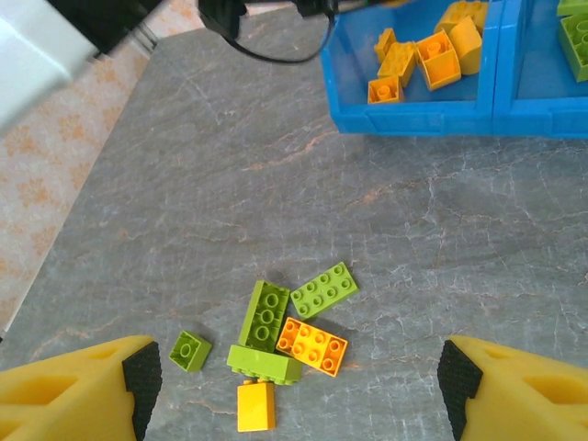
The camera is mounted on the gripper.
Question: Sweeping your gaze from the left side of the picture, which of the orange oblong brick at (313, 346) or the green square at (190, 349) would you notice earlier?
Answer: the green square

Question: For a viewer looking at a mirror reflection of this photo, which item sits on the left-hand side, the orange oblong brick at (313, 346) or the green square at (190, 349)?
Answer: the orange oblong brick

